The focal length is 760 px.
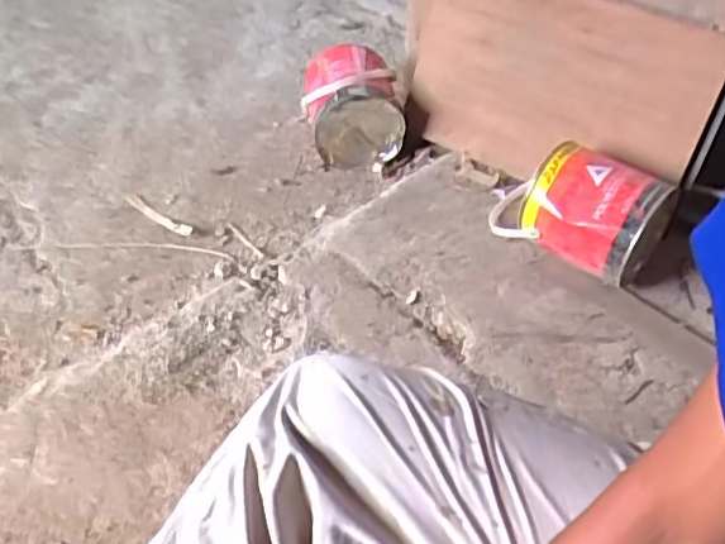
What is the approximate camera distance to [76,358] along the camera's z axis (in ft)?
3.43

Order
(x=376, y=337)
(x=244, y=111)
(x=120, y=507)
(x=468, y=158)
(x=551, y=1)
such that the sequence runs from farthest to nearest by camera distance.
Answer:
(x=244, y=111)
(x=468, y=158)
(x=551, y=1)
(x=376, y=337)
(x=120, y=507)

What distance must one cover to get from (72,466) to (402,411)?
0.54m

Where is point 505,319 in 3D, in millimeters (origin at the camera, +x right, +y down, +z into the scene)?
(196, 65, 1045)

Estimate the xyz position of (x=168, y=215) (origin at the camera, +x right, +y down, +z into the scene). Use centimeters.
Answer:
(-32.0, -9.3, 125.6)

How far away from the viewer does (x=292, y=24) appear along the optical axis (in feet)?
5.59

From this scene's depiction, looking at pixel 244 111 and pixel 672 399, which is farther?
pixel 244 111

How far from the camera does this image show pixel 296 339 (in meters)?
1.04

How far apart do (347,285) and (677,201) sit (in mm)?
475

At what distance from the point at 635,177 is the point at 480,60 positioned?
0.35 metres

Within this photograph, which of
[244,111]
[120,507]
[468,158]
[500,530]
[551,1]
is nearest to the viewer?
[500,530]

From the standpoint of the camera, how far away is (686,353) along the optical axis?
3.247 ft

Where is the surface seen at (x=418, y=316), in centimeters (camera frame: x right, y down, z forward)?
(7.8, 6.3, 106.3)

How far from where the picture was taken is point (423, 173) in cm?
127.5

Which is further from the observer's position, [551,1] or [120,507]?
[551,1]

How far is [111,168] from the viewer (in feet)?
4.43

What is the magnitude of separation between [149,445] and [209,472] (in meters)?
0.35

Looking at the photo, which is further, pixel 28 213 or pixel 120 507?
pixel 28 213

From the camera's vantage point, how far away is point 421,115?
4.183 ft

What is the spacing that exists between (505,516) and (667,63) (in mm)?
775

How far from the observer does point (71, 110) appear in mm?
1470

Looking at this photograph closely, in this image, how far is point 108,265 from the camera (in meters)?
1.17

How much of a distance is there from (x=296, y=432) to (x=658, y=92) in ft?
2.53
